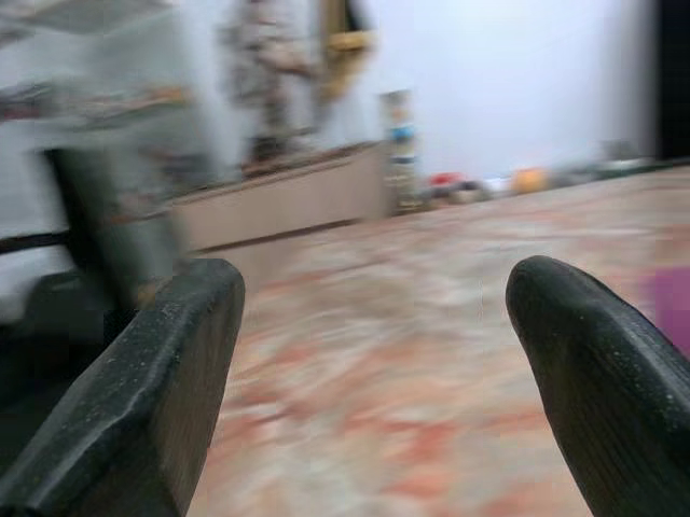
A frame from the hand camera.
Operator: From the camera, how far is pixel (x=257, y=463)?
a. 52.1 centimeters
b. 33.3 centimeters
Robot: b
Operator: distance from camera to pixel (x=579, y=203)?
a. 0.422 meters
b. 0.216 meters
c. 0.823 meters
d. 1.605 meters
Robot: c
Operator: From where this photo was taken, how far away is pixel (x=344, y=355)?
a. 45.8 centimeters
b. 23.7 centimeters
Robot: a
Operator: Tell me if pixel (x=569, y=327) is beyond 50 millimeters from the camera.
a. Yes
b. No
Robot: a
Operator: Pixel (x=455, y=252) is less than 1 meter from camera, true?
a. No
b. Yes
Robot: b
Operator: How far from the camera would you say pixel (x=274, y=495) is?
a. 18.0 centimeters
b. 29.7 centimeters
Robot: b
